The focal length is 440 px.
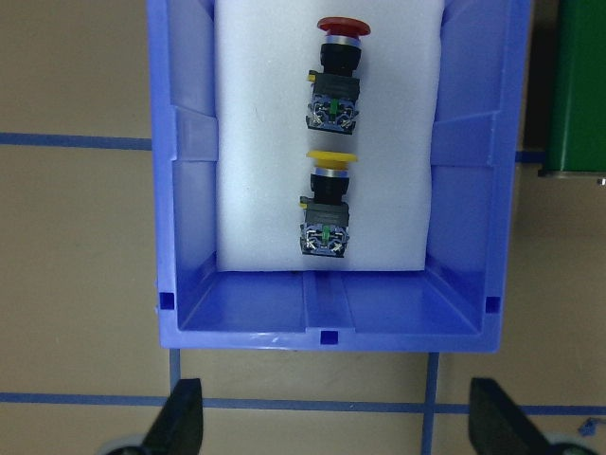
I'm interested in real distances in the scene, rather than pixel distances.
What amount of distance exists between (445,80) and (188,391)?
11.15 inches

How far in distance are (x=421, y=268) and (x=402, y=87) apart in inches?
5.71

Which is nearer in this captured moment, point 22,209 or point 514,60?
point 514,60

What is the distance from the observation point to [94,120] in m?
0.370

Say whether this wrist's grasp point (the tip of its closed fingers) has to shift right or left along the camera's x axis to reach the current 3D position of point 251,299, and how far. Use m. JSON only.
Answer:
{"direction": "left", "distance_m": 0.051}

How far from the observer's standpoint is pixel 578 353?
413mm

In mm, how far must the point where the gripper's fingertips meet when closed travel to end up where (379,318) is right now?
128

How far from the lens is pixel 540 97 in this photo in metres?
0.369

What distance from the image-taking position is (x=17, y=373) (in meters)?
0.407

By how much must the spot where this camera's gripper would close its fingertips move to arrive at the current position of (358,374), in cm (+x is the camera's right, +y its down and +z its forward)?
(3.7, 7.9, 25.3)

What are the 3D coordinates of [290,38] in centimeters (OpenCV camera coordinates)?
(-1.2, -14.5, 33.3)

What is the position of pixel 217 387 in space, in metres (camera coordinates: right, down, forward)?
(-0.083, 0.148, 0.413)

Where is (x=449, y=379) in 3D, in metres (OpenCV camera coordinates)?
(0.136, 0.142, 0.416)

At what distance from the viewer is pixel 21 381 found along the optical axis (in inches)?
16.08

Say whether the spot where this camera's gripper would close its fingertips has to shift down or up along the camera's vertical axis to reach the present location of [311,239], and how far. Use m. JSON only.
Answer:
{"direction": "up", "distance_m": 0.050}

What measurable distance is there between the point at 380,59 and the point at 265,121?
10.0 cm

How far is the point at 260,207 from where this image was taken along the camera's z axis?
35.3cm

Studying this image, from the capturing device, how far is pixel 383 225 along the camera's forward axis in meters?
0.357

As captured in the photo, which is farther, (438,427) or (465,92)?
(438,427)

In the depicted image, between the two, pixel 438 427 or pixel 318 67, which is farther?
pixel 438 427

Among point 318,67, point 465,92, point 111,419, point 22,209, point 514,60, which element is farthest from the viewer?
point 111,419

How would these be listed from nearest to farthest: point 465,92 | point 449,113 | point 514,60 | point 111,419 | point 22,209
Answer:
1. point 514,60
2. point 465,92
3. point 449,113
4. point 22,209
5. point 111,419

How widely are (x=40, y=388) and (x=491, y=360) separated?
0.425m

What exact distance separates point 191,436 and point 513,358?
0.368 m

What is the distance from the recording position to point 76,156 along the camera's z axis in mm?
375

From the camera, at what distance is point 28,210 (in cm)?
38.1
